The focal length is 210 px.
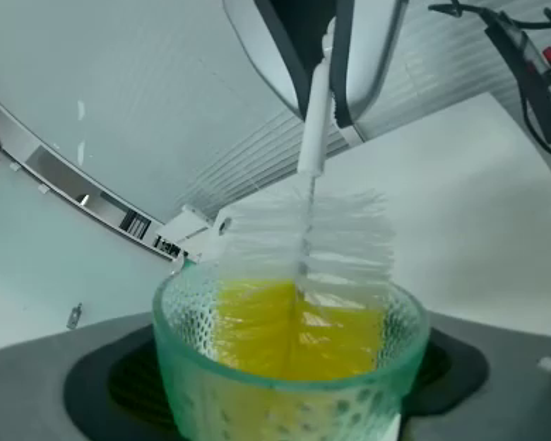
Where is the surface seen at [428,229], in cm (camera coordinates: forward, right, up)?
(24.2, 20.0, -1.5)

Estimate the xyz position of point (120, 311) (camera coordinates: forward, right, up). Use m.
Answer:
(1.622, -1.376, -0.830)

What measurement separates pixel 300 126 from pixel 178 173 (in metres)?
0.49

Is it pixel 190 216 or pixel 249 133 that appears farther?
pixel 190 216

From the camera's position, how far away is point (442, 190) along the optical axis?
246mm

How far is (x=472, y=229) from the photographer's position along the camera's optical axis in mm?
200

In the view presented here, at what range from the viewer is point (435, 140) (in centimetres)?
28.0

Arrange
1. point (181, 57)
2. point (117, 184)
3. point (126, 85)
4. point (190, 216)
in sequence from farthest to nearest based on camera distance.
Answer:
point (117, 184)
point (190, 216)
point (126, 85)
point (181, 57)

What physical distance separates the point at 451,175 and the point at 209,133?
0.56 meters

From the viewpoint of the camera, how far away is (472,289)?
177 millimetres

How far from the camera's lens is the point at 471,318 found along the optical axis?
0.543ft

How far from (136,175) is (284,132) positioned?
0.68m

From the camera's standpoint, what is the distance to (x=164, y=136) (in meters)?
0.59

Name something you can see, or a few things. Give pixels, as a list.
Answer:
- brush [315, 253]

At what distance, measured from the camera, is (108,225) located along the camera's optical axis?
170.2 cm

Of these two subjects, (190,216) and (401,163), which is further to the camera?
(190,216)

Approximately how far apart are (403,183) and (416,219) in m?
0.07

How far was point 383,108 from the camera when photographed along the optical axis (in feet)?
1.28
